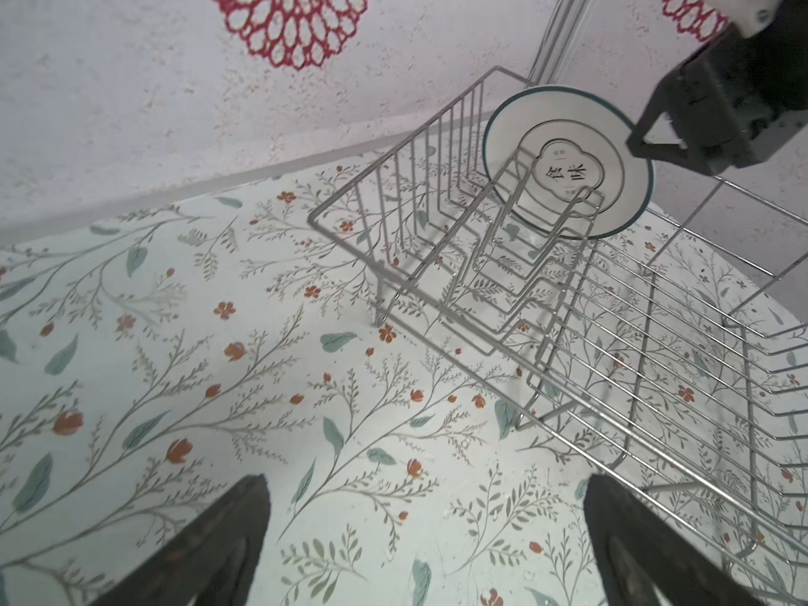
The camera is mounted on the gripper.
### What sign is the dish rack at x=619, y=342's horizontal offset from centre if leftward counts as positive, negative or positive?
negative

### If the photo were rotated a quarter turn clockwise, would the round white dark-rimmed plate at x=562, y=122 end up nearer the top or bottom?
bottom

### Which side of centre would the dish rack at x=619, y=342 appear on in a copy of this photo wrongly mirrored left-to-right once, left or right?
left

